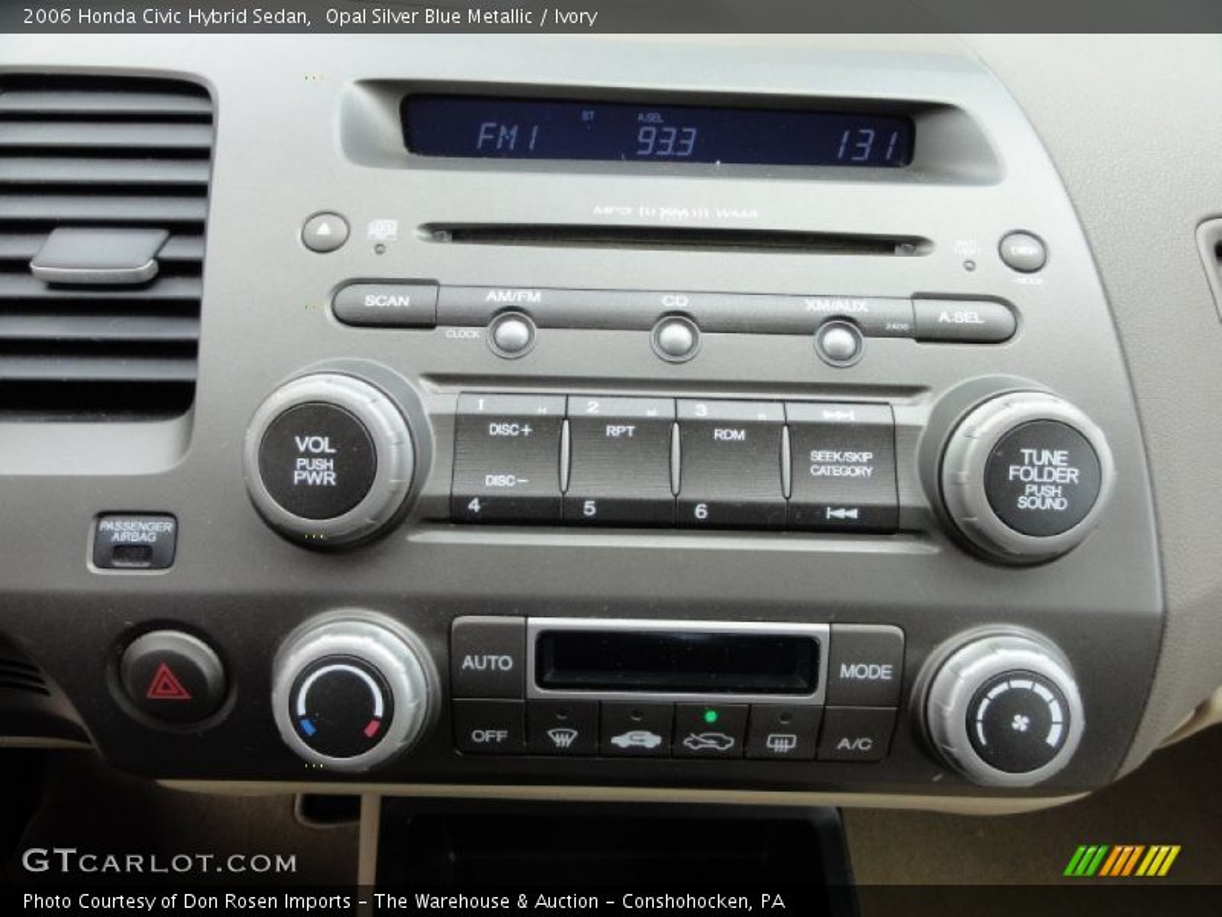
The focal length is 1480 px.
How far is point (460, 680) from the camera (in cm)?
37.8
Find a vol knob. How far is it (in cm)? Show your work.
Position in the image: (329, 459)
Endpoints: (323, 546), (335, 373)
Apparent span = √((335 - 323)² + (546 - 373)²) = 173 px
Physical span ≈ 4.2 cm
Distance = focal length × physical span / apparent span = 1480 × 4.2 / 173 = 35.9 cm
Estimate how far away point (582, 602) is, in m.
0.375
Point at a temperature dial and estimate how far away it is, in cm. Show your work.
Position in the image: (352, 693)
Endpoints: (275, 712), (431, 673)
Apparent span = √((431 - 275)² + (712 - 673)²) = 161 px
Physical span ≈ 3.9 cm
Distance = focal length × physical span / apparent span = 1480 × 3.9 / 161 = 35.9 cm
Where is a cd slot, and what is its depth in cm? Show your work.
Position in the image: (674, 237)
Endpoints: (422, 228), (931, 246)
Apparent span = √((931 - 422)² + (246 - 228)²) = 509 px
Physical span ≈ 13.4 cm
Distance = focal length × physical span / apparent span = 1480 × 13.4 / 509 = 39.0 cm
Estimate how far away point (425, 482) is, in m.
0.370
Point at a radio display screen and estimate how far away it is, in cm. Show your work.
Position in the image: (649, 132)
Endpoints: (407, 123), (911, 141)
Apparent span = √((911 - 407)² + (141 - 123)²) = 504 px
Physical span ≈ 13.8 cm
Distance = focal length × physical span / apparent span = 1480 × 13.8 / 504 = 40.5 cm
